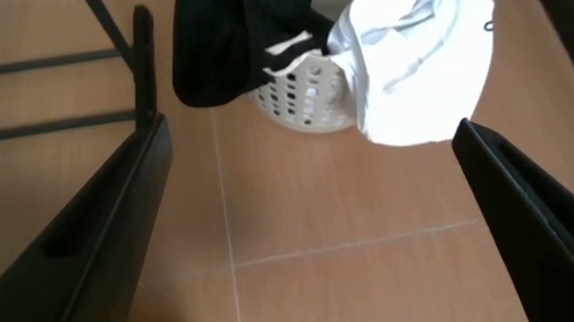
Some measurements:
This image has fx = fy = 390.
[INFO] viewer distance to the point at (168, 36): 35 in
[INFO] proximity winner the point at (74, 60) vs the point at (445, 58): the point at (445, 58)
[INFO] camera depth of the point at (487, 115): 33 in
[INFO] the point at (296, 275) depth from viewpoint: 28 in
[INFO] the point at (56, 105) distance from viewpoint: 33 in
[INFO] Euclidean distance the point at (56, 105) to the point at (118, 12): 11 in
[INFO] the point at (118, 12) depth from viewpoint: 36 in
